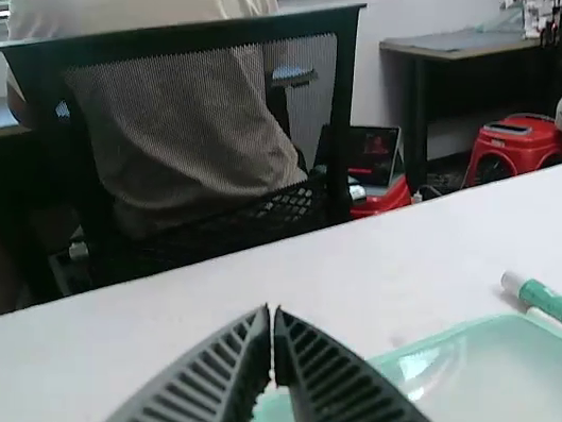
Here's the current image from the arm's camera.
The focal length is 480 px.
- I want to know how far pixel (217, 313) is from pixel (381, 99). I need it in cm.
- Approx. 191.5 centimeters.
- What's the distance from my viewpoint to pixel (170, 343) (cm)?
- Approx. 40.9 centimeters.
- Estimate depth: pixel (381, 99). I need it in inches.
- Approx. 85.9 inches.
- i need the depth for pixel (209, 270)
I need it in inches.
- Approx. 20.3 inches.
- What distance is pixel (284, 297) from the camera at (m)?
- Approx. 0.443 meters.
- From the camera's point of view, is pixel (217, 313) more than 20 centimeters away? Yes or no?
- Yes.
